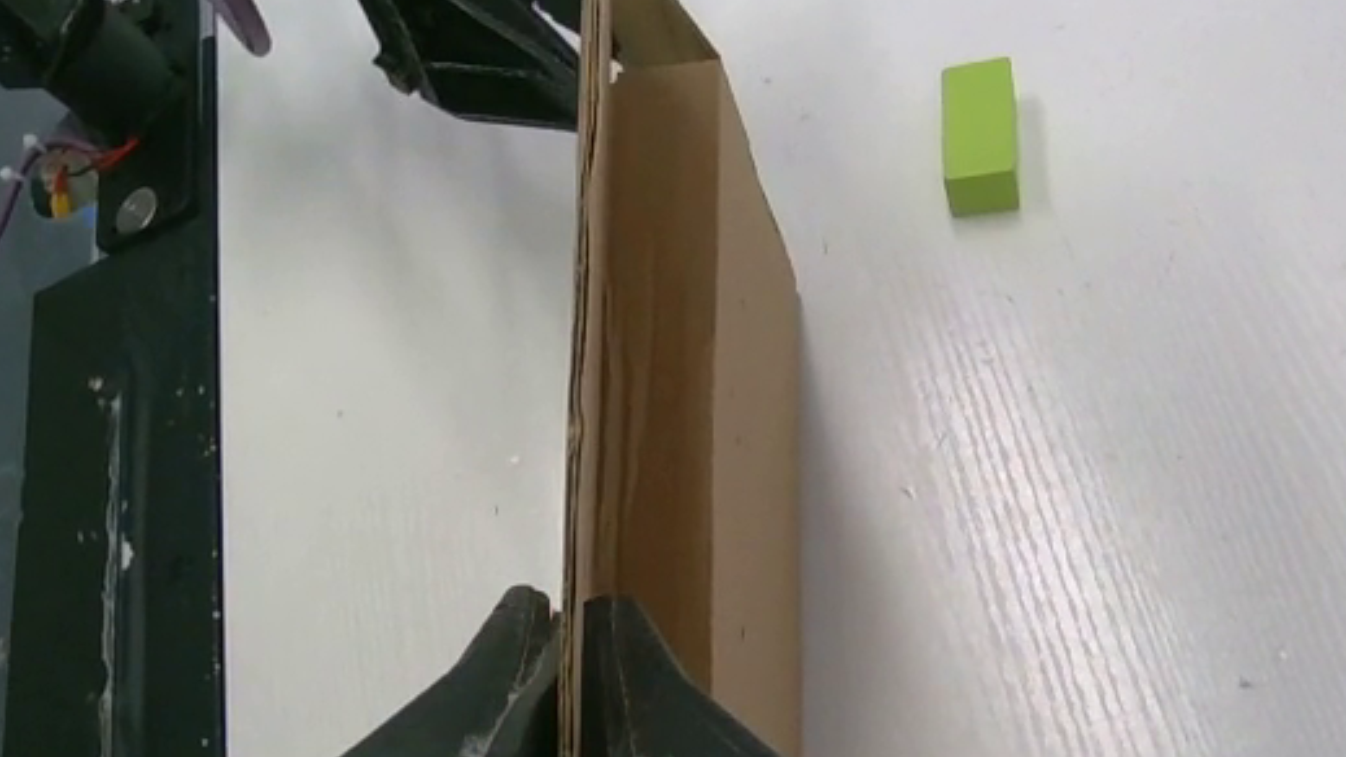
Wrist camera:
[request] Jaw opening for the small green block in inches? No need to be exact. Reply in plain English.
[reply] Close to 1 inch.
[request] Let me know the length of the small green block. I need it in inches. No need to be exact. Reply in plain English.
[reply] It comes to about 2 inches.
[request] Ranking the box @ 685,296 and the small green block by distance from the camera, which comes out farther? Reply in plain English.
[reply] The small green block sits farther back.
